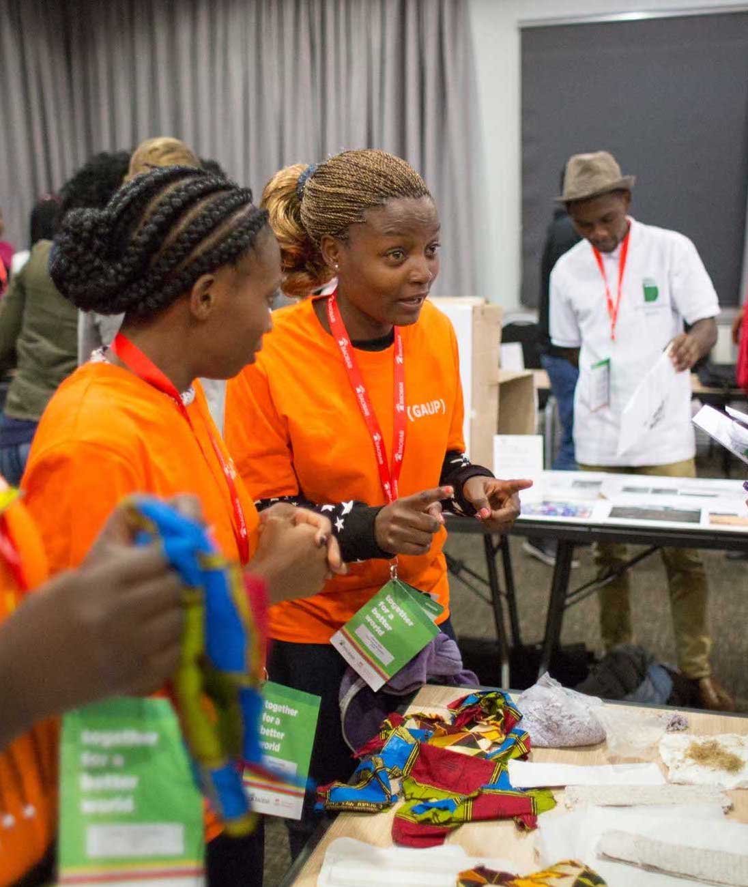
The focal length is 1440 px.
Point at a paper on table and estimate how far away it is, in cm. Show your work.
Location: (582, 775)
Edges: (509, 774), (664, 777)
Apparent size = sqrt((664 - 509)^2 + (777 - 774)^2) = 155 px
Real size: about 26.2 cm
Depth = focal length * real size / apparent size = 1440 * 26.2 / 155 = 243.4 cm
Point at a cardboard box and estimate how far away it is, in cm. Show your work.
Location: (478, 369)
Edges: (470, 296), (484, 464)
Apparent size = sqrt((484 - 470)^2 + (464 - 296)^2) = 169 px
Real size: about 46.2 cm
Depth = focal length * real size / apparent size = 1440 * 46.2 / 169 = 393.7 cm
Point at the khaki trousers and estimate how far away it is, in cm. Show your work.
Location: (677, 586)
Edges: (631, 467), (688, 677)
Apparent size = sqrt((688 - 631)^2 + (677 - 467)^2) = 218 px
Real size: about 58.6 cm
Depth = focal length * real size / apparent size = 1440 * 58.6 / 218 = 387.1 cm
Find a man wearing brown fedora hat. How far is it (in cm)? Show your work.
Location: (617, 355)
Edges: (603, 151), (706, 705)
Apparent size = sqrt((706 - 603)^2 + (705 - 151)^2) = 563 px
Real size: about 154.4 cm
Depth = focal length * real size / apparent size = 1440 * 154.4 / 563 = 394.9 cm
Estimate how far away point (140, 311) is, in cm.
211.5
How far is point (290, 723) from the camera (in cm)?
236.5
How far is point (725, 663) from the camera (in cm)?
424.4
